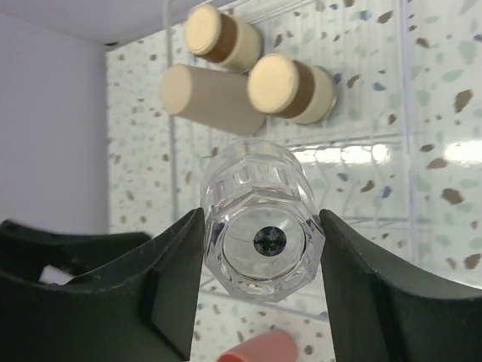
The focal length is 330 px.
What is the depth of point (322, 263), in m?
0.137
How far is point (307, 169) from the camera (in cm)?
45.9
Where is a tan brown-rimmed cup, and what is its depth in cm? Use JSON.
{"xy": [295, 90], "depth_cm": 34.7}
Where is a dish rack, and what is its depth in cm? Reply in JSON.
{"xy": [372, 159], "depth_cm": 40.7}
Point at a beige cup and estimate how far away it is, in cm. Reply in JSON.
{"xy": [209, 97], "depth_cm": 39.0}
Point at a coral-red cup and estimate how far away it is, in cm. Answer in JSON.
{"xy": [269, 353], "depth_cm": 42.6}
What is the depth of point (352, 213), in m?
0.423
